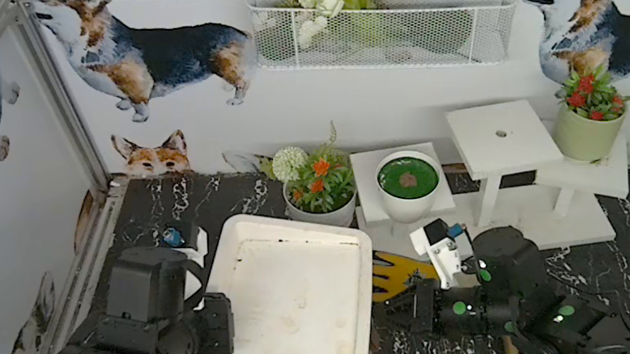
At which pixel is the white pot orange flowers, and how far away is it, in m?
(320, 184), 0.977 m
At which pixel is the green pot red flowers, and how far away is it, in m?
(590, 112), 0.972 m
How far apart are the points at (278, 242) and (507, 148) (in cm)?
40.1
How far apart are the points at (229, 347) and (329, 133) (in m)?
0.530
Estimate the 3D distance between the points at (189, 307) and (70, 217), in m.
0.675
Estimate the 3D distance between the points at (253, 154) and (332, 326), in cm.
60.4
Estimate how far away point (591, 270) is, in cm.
108.7
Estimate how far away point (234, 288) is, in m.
0.777
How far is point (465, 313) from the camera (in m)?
0.697
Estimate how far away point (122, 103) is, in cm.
113.9
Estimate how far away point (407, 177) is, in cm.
91.2
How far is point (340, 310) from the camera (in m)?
0.753
